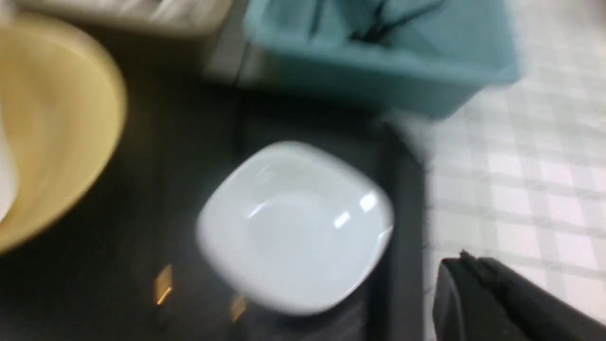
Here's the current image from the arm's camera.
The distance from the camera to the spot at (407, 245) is 32.7 centimeters.
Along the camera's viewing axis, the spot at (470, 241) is 36.8 centimeters out.
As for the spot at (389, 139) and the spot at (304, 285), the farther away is the spot at (389, 139).
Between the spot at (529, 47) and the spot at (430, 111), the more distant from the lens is the spot at (529, 47).
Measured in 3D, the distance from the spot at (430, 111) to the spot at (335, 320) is 22.5 centimeters.
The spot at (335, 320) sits 31.4 centimeters from the camera.
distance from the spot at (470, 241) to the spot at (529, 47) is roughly 29.8 centimeters
